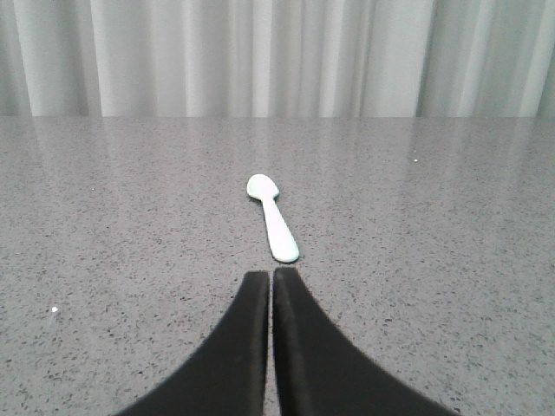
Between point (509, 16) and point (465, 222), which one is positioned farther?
point (509, 16)

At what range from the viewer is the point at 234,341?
8.2 centimetres

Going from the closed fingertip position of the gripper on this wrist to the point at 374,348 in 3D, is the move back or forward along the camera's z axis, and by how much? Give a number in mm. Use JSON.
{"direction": "forward", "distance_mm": 141}

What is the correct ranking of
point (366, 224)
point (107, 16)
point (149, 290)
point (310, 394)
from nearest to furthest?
1. point (310, 394)
2. point (149, 290)
3. point (366, 224)
4. point (107, 16)

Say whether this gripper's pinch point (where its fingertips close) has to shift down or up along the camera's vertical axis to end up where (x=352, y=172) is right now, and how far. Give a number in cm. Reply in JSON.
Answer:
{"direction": "up", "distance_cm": 5.2}

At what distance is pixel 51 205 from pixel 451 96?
2.353ft

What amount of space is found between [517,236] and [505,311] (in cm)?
12.2

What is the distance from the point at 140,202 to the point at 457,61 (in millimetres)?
652

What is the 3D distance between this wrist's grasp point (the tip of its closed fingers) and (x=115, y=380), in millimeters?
160

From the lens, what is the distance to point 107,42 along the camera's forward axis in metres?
0.722

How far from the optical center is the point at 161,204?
43.8 cm

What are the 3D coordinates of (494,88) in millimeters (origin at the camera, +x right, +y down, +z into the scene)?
(435, -196, 836)

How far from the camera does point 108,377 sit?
0.781 ft

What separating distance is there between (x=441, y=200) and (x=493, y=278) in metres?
0.143

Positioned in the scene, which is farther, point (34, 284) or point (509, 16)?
point (509, 16)

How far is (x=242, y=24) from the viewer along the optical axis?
0.774 m

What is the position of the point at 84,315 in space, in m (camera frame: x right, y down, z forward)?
(-0.120, 0.082, 0.283)

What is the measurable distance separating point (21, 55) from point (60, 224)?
1.549 feet

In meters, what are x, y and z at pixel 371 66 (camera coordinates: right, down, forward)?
(0.194, -0.234, 0.812)

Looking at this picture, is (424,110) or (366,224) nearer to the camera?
(366,224)

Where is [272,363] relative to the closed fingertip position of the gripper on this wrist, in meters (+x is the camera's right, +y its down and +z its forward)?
(0.002, 0.068, 0.126)

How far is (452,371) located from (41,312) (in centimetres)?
25.7

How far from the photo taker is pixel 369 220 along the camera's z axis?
1.363 ft

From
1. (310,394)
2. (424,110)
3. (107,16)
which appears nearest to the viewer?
(310,394)

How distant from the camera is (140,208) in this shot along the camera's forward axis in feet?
1.405

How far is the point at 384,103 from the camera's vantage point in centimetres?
81.9

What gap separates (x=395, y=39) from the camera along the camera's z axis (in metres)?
0.774
